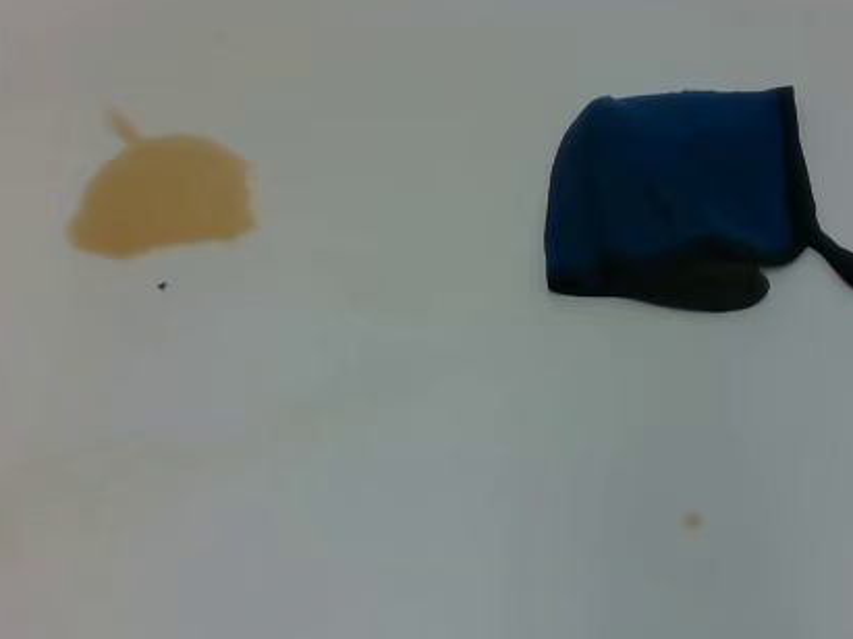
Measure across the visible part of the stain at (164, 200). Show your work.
Physical span ≈ 8.5 cm
Endpoints: (92, 178), (251, 226)
Span in pixels = √((251 - 92)² + (226 - 178)²) = 166 px
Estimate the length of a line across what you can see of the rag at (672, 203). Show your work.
Physical span ≈ 12.5 cm
Endpoints: (546, 211), (811, 195)
Span in pixels = √((811 - 546)² + (211 - 195)²) = 265 px
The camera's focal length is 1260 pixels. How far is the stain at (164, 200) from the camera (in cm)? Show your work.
Depth = focal length × physical span / span in pixels = 1260 × 8.5 / 166 = 64.5 cm
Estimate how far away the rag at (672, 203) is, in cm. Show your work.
Depth = focal length × physical span / span in pixels = 1260 × 12.5 / 265 = 59.4 cm
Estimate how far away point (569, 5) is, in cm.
67.8
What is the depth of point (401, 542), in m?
0.514
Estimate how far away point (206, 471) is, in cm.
53.3
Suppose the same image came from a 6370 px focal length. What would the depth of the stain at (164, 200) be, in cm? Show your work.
Depth = focal length × physical span / span in pixels = 6370 × 8.5 / 166 = 326.2 cm
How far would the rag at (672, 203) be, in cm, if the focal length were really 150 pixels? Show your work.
Depth = focal length × physical span / span in pixels = 150 × 12.5 / 265 = 7.1 cm
